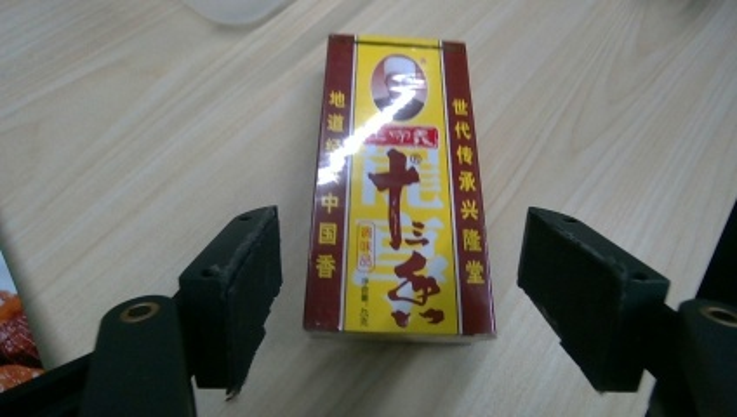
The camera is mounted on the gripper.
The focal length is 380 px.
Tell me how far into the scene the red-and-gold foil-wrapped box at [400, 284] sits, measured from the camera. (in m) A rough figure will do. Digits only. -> 0.12
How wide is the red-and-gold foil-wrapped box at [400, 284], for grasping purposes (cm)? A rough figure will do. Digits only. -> 6
